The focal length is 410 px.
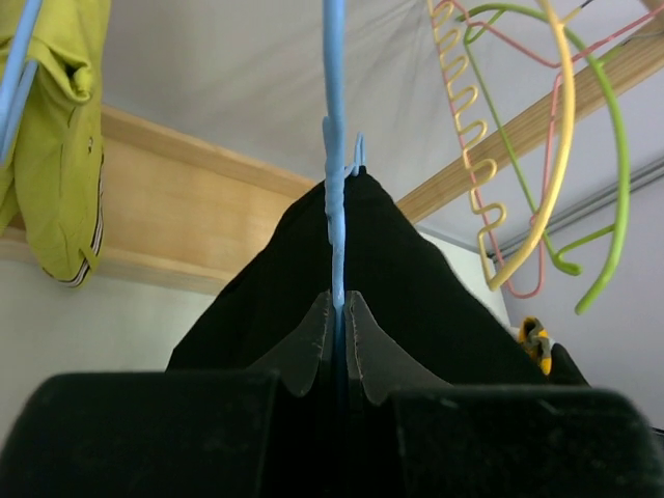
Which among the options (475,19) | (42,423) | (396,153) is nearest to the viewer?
(42,423)

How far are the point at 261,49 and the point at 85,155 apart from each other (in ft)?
0.993

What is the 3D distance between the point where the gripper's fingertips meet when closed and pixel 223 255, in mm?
506

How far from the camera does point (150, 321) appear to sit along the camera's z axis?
52.2 cm

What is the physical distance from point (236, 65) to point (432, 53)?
29.8 cm

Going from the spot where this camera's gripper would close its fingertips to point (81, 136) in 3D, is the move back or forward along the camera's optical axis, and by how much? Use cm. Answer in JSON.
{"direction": "forward", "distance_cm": 23.6}

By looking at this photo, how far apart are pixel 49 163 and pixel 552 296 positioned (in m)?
1.035

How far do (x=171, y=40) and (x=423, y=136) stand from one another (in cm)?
44.7

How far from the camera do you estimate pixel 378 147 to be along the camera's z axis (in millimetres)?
776

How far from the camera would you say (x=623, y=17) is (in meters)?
0.568

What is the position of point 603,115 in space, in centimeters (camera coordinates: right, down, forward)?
(48.8, -24.6, 73.5)

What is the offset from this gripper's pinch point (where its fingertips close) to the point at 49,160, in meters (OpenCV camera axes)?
(-0.192, -0.078, 0.117)

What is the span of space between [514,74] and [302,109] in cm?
34.8

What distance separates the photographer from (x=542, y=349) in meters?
0.653

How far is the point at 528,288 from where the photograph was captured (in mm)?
1047

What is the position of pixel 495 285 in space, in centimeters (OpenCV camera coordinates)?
(13.9, 3.2, 35.5)

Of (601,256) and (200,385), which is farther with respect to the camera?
(601,256)

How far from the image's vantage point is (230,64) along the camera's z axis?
607 mm

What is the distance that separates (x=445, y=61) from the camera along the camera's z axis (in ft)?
2.011

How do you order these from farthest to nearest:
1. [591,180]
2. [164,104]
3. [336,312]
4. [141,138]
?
[591,180], [164,104], [141,138], [336,312]

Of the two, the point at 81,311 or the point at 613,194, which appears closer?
the point at 81,311

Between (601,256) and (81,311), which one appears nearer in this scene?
(81,311)

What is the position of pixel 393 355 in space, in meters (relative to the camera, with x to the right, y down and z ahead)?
(0.012, 0.023, 0.087)

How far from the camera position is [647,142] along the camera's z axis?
0.805 meters

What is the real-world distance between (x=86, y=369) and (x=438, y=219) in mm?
781

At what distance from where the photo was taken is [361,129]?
2.400 feet

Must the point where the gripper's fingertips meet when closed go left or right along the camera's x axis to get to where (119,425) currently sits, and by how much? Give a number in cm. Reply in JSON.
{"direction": "left", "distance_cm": 1.8}
